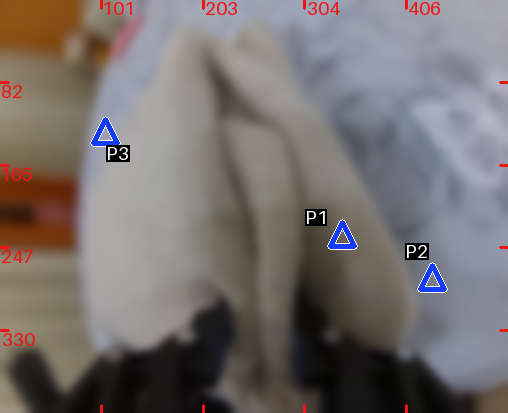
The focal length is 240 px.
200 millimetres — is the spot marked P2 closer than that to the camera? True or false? True.
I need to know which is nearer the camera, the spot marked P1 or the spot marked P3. The spot marked P1.
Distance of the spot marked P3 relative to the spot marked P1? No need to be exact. 662 millimetres.
